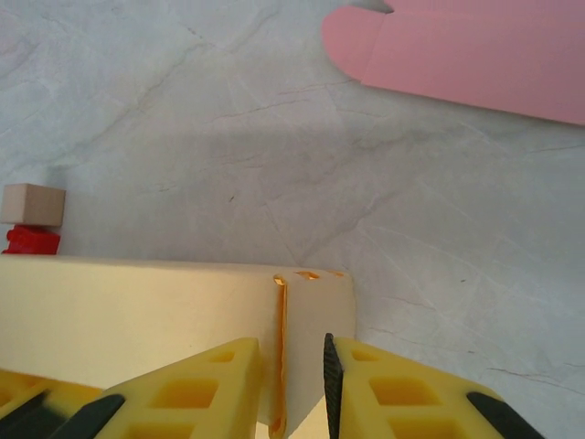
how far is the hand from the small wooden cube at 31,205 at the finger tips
approx 26.6 cm
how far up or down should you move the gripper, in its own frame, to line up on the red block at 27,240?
You'd move 6.1 cm down.
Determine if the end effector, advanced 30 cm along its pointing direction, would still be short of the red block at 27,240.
No
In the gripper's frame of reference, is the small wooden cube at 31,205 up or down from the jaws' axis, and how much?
It's 3.5 cm down.
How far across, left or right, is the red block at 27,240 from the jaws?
20.2 cm to the left, roughly.
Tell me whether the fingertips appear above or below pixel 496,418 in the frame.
In the frame, the fingertips are above pixel 496,418.
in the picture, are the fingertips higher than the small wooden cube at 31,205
No.
